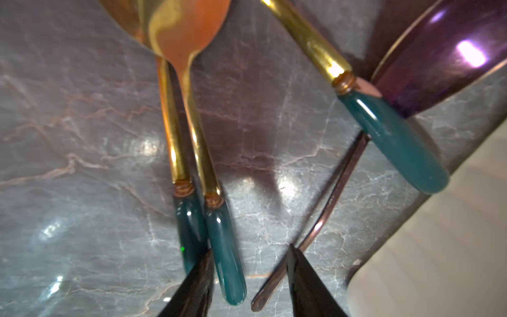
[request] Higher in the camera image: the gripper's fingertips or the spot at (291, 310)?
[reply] The gripper's fingertips.
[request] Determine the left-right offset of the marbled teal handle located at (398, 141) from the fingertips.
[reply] 59 mm right.
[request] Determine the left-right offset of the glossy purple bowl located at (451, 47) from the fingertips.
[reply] 58 mm right.
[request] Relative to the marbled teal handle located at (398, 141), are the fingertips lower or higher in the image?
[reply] Lower.
